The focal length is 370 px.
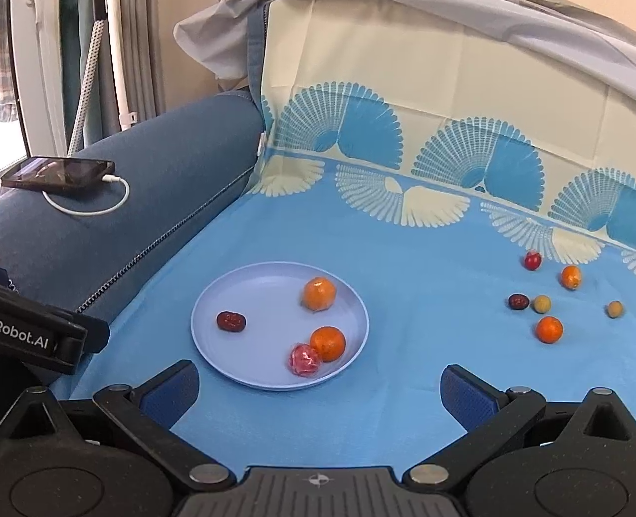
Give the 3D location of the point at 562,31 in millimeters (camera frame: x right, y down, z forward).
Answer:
(459, -440, 495)

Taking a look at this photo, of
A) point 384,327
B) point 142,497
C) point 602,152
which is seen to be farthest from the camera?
point 602,152

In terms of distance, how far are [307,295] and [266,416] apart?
0.162 metres

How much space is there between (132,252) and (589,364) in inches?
24.12

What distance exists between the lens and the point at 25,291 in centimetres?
28.8

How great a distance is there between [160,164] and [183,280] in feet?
0.570

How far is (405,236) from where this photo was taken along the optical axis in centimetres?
60.4

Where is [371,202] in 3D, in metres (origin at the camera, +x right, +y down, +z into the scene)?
(0.100, -0.105, 0.690)

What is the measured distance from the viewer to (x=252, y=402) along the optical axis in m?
0.338

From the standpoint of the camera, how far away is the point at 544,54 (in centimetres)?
54.1

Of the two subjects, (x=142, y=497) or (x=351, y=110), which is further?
(x=351, y=110)

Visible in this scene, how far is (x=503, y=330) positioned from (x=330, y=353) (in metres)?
0.234

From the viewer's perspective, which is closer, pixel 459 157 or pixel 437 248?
pixel 437 248

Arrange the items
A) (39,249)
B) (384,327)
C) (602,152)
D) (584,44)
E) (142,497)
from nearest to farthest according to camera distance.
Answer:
(142,497), (39,249), (384,327), (584,44), (602,152)

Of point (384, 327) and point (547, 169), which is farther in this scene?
point (547, 169)

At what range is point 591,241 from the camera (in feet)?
1.964

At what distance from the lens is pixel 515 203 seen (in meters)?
0.680

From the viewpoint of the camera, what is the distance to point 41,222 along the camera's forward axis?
12.86 inches

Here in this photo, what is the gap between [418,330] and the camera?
43.4cm

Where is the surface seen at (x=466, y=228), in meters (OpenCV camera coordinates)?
(0.264, -0.055, 0.630)

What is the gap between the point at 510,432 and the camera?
0.066m

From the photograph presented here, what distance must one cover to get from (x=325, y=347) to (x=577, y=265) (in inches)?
19.64

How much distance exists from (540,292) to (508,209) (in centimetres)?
24.2
